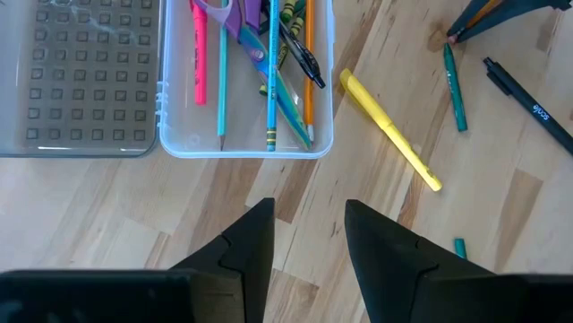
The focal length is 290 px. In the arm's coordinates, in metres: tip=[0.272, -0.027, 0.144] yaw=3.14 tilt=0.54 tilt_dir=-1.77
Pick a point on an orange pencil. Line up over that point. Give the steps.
Orange pencil: pixel (309, 28)
Going straight down, the gripper lands at: (281, 215)
Offset right in the image ≈ 0.022 m
Offset up in the image ≈ 0.162 m
Image right, in the arm's axes = (cos(yaw), sin(yaw)) = (cos(3.14), sin(3.14)) = (-1.000, 0.002)
Image up, in the arm's axes = (-sin(yaw), cos(yaw)) = (-0.002, -1.000)
Move = offset right * image right + offset up * image up = 0.022 * (-1.000, 0.002) + 0.162 * (-0.002, -1.000) = (-0.022, -0.162) m
Goal = tip + move = (0.272, -0.027) + (-0.022, -0.162) = (0.250, -0.189) m
Length of the move = sqrt((-0.022)^2 + (-0.162)^2) = 0.163 m
Lined up before moving (within 0.02 m)? 0.163 >= 0.02, so no
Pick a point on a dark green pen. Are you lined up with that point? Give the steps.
Dark green pen: pixel (448, 55)
Going straight down, the gripper lands at: (281, 215)
Offset right in the image ≈ 0.161 m
Offset up in the image ≈ 0.151 m
Image right, in the arm's axes = (cos(yaw), sin(yaw)) = (cos(3.14), sin(3.14)) = (-1.000, 0.002)
Image up, in the arm's axes = (-sin(yaw), cos(yaw)) = (-0.002, -1.000)
Move = offset right * image right + offset up * image up = 0.161 * (-1.000, 0.002) + 0.151 * (-0.002, -1.000) = (-0.161, -0.151) m
Goal = tip + move = (0.272, -0.027) + (-0.161, -0.151) = (0.111, -0.178) m
Length of the move = sqrt((-0.161)^2 + (-0.151)^2) = 0.221 m
Lined up (within 0.02 m)? 0.221 >= 0.02, so no
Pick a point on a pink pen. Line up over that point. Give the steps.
Pink pen: pixel (200, 16)
Going straight down, the gripper lands at: (281, 215)
Offset right in the image ≈ -0.074 m
Offset up in the image ≈ 0.172 m
Image right, in the arm's axes = (cos(yaw), sin(yaw)) = (cos(3.14), sin(3.14)) = (-1.000, 0.002)
Image up, in the arm's axes = (-sin(yaw), cos(yaw)) = (-0.002, -1.000)
Move = offset right * image right + offset up * image up = -0.074 * (-1.000, 0.002) + 0.172 * (-0.002, -1.000) = (0.074, -0.172) m
Goal = tip + move = (0.272, -0.027) + (0.074, -0.172) = (0.346, -0.199) m
Length of the move = sqrt(0.074^2 + (-0.172)^2) = 0.187 m
Lined up before moving (within 0.02 m)? 0.187 >= 0.02, so no
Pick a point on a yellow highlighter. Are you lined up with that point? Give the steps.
Yellow highlighter: pixel (354, 89)
Going straight down, the gripper lands at: (281, 215)
Offset right in the image ≈ 0.064 m
Offset up in the image ≈ 0.110 m
Image right, in the arm's axes = (cos(yaw), sin(yaw)) = (cos(3.14), sin(3.14)) = (-1.000, 0.002)
Image up, in the arm's axes = (-sin(yaw), cos(yaw)) = (-0.002, -1.000)
Move = offset right * image right + offset up * image up = 0.064 * (-1.000, 0.002) + 0.110 * (-0.002, -1.000) = (-0.064, -0.110) m
Goal = tip + move = (0.272, -0.027) + (-0.064, -0.110) = (0.208, -0.137) m
Length of the move = sqrt((-0.064)^2 + (-0.110)^2) = 0.127 m
Lined up (within 0.02 m)? 0.127 >= 0.02, so no
